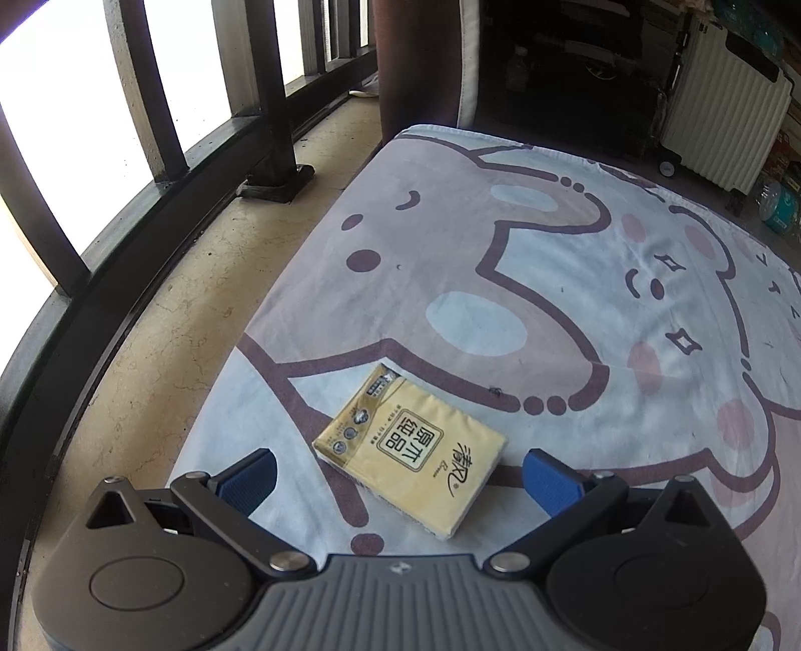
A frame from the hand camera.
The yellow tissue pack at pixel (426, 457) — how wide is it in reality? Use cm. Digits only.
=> 7.3
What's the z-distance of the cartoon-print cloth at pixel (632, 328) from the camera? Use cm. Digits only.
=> 23.1
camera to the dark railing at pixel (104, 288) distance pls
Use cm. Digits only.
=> 19.7
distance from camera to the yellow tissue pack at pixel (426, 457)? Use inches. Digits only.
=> 6.3
